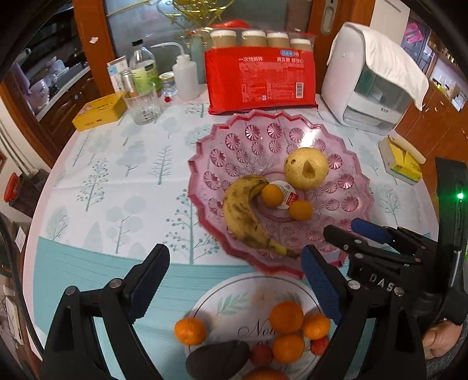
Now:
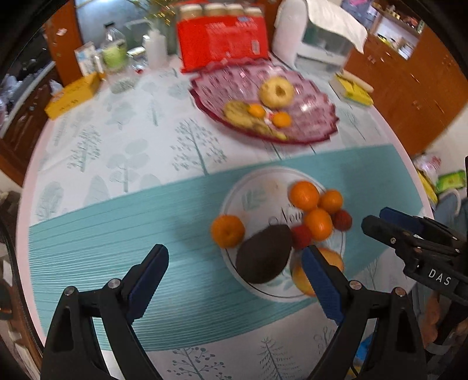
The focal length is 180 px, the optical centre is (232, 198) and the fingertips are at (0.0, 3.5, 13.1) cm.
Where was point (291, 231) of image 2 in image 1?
[249, 354]
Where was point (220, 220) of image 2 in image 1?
[184, 322]
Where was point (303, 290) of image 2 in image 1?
out of view
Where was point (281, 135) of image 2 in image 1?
[281, 248]
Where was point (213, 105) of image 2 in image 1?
[219, 179]
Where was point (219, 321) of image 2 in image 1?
out of view
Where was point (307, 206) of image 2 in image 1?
[283, 330]
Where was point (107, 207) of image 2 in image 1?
[99, 260]
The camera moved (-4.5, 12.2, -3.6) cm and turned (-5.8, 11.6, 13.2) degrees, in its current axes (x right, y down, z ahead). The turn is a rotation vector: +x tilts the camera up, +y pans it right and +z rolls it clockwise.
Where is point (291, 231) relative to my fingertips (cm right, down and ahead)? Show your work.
In image 1: (249, 354)
Lens distortion: too large to triangulate
Depth ≈ 21.1 cm
Right of the camera ≈ 7.2 cm
Down from the camera ≈ 4.1 cm
Offset = (right, down, depth) − fingertips = (7.2, 4.1, 21.1) − (0.0, 3.5, 13.1) = (7.2, 0.6, 8.0) cm
If I closed now, would that point be between the fingertips? no
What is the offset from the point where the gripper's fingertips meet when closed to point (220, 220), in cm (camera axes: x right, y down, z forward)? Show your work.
In image 1: (184, 322)
Lens distortion: too large to triangulate
Depth ≈ 21.0 cm
Right of the camera = (x − centre x) × depth ÷ focal length = (220 − 232) × 21.0 ÷ 180 = -1.4 cm
Down from the camera = (y − centre y) × depth ÷ focal length = (220 − 198) × 21.0 ÷ 180 = 2.6 cm
Offset = (right, down, depth) − fingertips = (-1.4, 2.6, 21.0) − (0.0, 3.5, 13.1) = (-1.4, -0.9, 7.9) cm
If I closed now, would that point be between the fingertips? no
